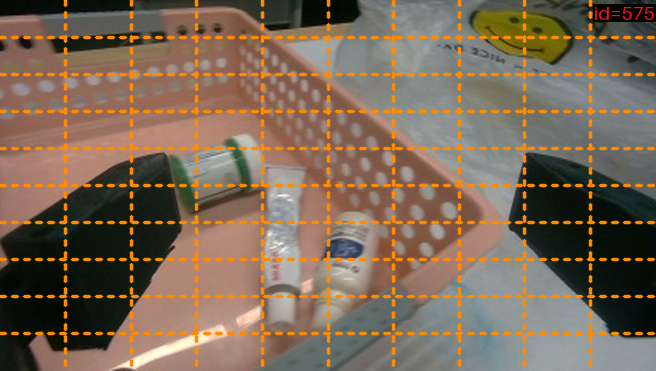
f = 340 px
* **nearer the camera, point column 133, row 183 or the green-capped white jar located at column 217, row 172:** point column 133, row 183
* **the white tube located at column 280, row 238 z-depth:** 20.0 cm
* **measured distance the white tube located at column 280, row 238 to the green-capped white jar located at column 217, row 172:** 5.9 cm
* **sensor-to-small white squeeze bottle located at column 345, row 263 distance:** 17.7 cm
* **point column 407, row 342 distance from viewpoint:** 18.4 cm
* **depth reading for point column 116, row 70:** 26.8 cm
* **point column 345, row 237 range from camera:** 19.0 cm
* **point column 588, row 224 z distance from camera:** 6.6 cm
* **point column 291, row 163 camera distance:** 27.6 cm
